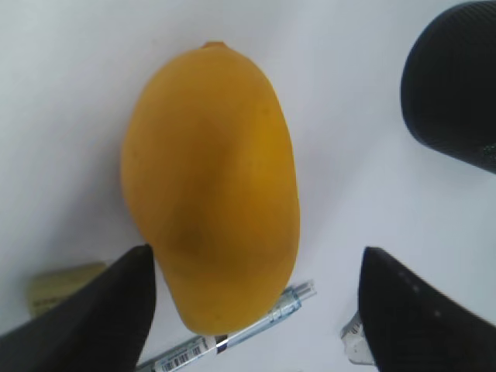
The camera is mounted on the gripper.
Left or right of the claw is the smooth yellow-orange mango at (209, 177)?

Left.

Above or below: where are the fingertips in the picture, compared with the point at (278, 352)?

Above.

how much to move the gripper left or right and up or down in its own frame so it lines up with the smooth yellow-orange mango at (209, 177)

1.5 cm left / 3.0 cm up.

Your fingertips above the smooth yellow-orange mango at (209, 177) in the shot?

No.

